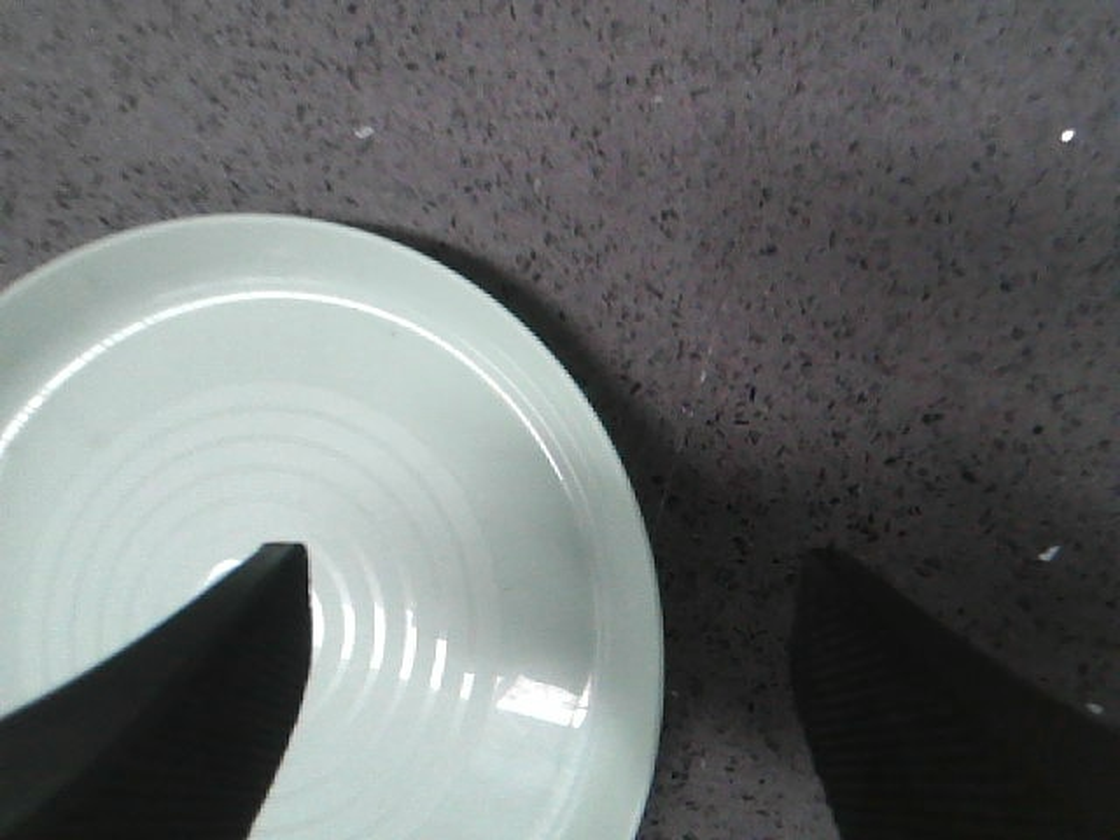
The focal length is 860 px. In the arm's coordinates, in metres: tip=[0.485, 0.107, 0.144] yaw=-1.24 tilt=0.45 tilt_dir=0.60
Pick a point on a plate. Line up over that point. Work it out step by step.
Plate: at (228, 384)
Where the gripper would land: (591, 546)
Gap right in the image ≈ -0.088 m
Gap up in the image ≈ 0.037 m
Image right, in the arm's axes = (cos(yaw), sin(yaw)) = (cos(-1.24), sin(-1.24)) = (0.325, -0.946)
Image up, in the arm's axes = (-sin(yaw), cos(yaw)) = (0.946, 0.325)
Move = gap right * image right + gap up * image up = -0.088 * (0.325, -0.946) + 0.037 * (0.946, 0.325) = (0.006, 0.095) m
New position = tip + move = (0.485, 0.107) + (0.006, 0.095) = (0.491, 0.202) m
Distance to move = sqrt(0.006^2 + 0.095^2) = 0.095 m
Already lined up (within 0.02 m)? 0.095 >= 0.02, so no
